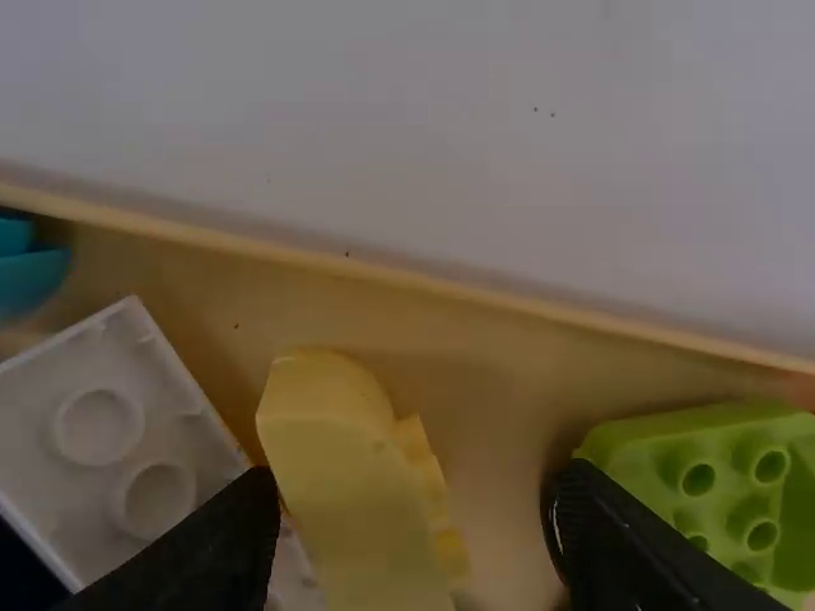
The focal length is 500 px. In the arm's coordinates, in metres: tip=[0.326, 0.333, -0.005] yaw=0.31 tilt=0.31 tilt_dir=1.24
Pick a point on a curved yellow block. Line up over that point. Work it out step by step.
Curved yellow block: at (358, 498)
Spot straight below the gripper: (420, 490)
Error right in the image ≈ -0.013 m
Error up in the image ≈ 0.006 m
Image right, in the arm's axes = (cos(yaw), sin(yaw)) = (cos(0.31), sin(0.31)) = (0.952, 0.305)
Image up, in the arm's axes = (-sin(yaw), cos(yaw)) = (-0.305, 0.952)
Move = error right * image right + error up * image up = -0.013 * (0.952, 0.305) + 0.006 * (-0.305, 0.952) = (-0.014, 0.002) m
New position = tip + move = (0.326, 0.333) + (-0.014, 0.002) = (0.312, 0.335) m
Length of the move = sqrt((-0.014)^2 + 0.002^2) = 0.014 m
Already lined up (within 0.02 m)? 0.014 < 0.02, so yes
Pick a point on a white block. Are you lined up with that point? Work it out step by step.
White block: at (134, 439)
Spot straight below the gripper: (420, 490)
Error right in the image ≈ -0.051 m
Error up in the image ≈ 0.012 m
Image right, in the arm's axes = (cos(yaw), sin(yaw)) = (cos(0.31), sin(0.31)) = (0.952, 0.305)
Image up, in the arm's axes = (-sin(yaw), cos(yaw)) = (-0.305, 0.952)
Move = error right * image right + error up * image up = -0.051 * (0.952, 0.305) + 0.012 * (-0.305, 0.952) = (-0.052, -0.004) m
New position = tip + move = (0.326, 0.333) + (-0.052, -0.004) = (0.274, 0.329) m
Length of the move = sqrt((-0.052)^2 + (-0.004)^2) = 0.052 m
Lined up (within 0.02 m)? 0.052 >= 0.02, so no
